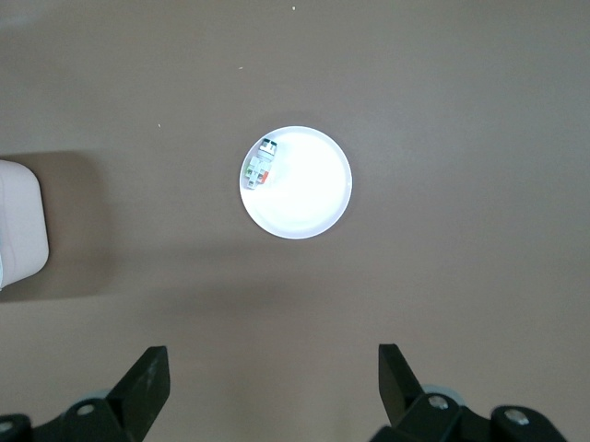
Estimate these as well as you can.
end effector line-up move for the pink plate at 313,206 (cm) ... right 4.3, then up 3.5
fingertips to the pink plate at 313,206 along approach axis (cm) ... 44.3
